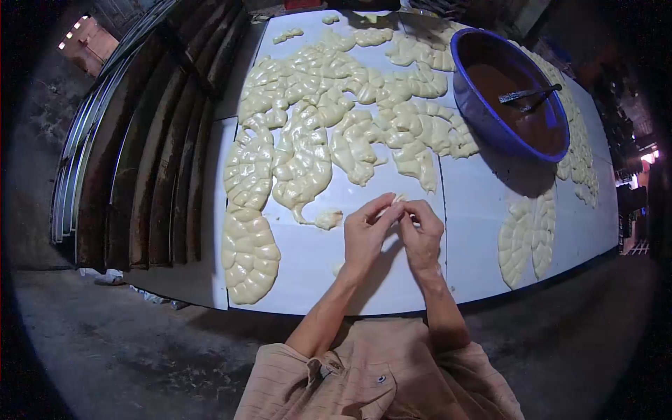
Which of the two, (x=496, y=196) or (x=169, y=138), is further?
(x=496, y=196)

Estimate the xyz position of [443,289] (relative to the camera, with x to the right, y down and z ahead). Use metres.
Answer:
(0.185, 0.135, 0.321)

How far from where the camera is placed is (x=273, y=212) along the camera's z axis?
0.451 metres

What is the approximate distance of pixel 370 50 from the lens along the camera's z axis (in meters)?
0.495

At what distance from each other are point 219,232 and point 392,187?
0.404 meters

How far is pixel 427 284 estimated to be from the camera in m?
0.329

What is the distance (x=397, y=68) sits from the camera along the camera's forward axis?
480 millimetres

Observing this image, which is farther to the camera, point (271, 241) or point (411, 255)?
point (271, 241)

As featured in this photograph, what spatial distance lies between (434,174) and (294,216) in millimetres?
321

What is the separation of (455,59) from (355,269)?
0.479m

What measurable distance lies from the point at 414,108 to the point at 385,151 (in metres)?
0.143

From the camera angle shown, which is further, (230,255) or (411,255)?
(230,255)

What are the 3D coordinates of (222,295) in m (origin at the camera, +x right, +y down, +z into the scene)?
(-0.266, 0.196, 0.426)

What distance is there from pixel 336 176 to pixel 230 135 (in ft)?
0.980

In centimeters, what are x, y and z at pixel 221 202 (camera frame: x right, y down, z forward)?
(-26.9, -2.2, 45.5)

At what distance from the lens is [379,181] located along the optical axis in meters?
0.458

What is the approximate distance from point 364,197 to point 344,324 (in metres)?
0.291

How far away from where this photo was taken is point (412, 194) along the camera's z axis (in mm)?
454

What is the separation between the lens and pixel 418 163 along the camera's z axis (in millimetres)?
442

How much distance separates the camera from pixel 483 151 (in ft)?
1.428

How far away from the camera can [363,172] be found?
447mm
